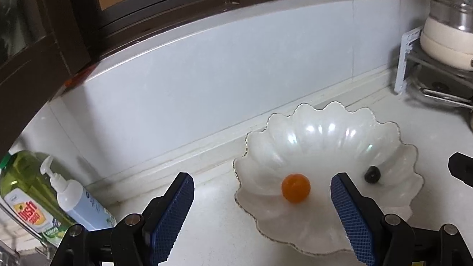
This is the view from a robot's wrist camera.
> In a right-to-left scan of the image, is the pot rack @ (411,52) met after or before the midpoint?
1: after
2: before
2
> A sideways reach starts at the dark round fruit @ (373,174) and ends at the orange fruit @ (295,187). Which image direction is that, right or left?
1: left
2: right
1
